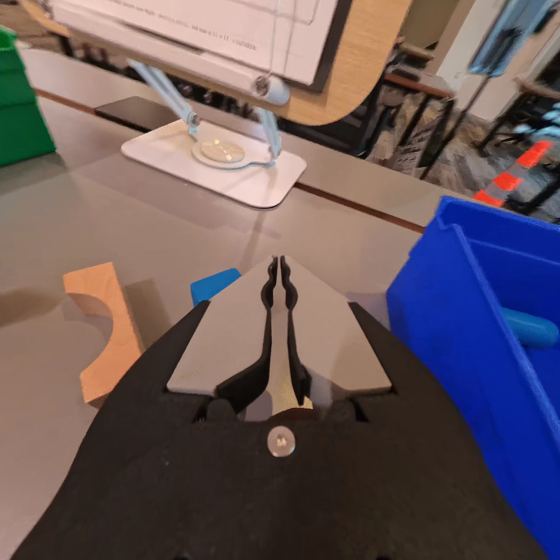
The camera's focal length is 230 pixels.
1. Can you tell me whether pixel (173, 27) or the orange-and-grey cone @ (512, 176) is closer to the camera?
Pixel (173, 27).
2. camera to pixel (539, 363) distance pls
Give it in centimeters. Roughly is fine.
~22 centimeters.
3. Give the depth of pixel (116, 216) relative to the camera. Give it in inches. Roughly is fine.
~9 inches.
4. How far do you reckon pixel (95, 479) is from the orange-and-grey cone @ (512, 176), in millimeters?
~1854 millimeters.
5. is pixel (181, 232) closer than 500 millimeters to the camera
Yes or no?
Yes.
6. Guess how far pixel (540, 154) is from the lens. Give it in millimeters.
~1169 millimeters.
